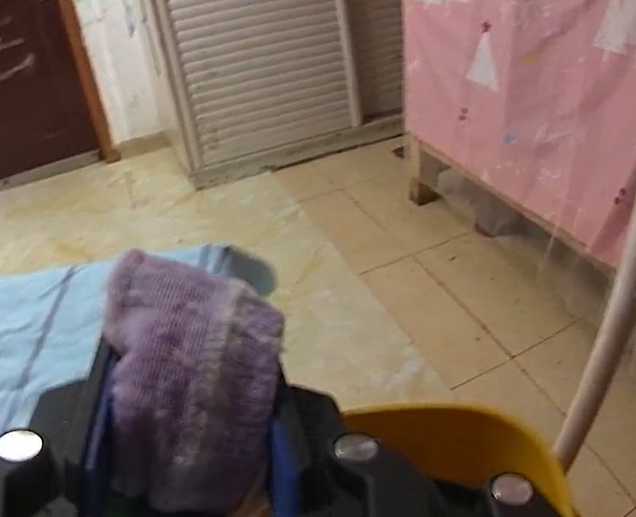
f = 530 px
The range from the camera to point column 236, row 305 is 0.11 meters.
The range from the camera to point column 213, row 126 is 2.00 meters.
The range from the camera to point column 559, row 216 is 1.20 meters.
